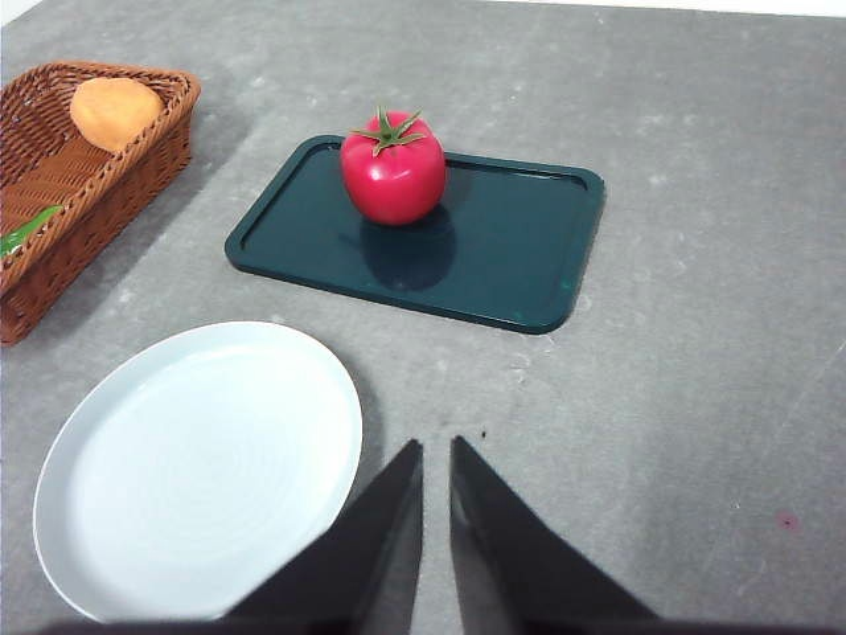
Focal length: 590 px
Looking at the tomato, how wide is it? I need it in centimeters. 7.5 cm
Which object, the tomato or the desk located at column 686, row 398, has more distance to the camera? the tomato
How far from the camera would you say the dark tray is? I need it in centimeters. 42.0 cm
